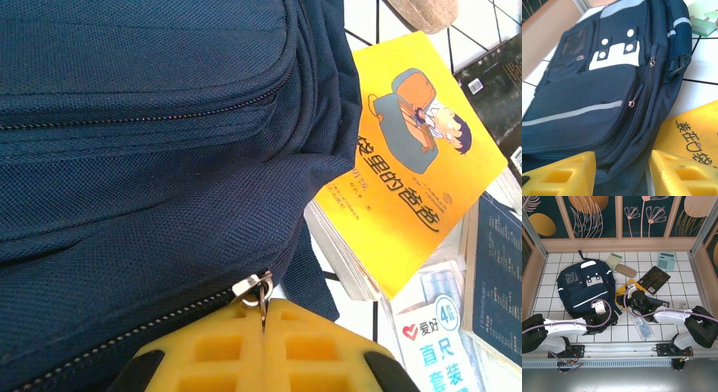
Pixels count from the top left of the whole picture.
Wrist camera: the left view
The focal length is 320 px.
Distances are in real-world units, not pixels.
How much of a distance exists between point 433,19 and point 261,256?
30.6 centimetres

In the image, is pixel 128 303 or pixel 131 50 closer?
pixel 128 303

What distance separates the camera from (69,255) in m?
0.083

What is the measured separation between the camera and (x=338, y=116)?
0.140 m

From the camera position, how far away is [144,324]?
7.9 centimetres

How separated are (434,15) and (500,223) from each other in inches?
7.45

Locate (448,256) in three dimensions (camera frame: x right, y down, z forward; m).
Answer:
(0.137, 0.043, 0.233)

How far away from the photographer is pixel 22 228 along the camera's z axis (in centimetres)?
8.5

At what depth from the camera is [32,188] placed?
86 millimetres

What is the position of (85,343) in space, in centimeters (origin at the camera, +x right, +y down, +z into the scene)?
(-4.0, 3.4, 7.4)

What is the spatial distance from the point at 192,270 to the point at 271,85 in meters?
0.074

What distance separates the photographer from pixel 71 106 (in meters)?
0.087

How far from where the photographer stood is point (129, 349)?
7.8 centimetres

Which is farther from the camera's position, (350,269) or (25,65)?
(350,269)

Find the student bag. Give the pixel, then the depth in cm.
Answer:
(146, 164), 10.1 cm

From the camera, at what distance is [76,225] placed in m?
0.092

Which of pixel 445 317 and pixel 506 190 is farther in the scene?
pixel 506 190

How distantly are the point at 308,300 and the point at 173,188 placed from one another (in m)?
0.103
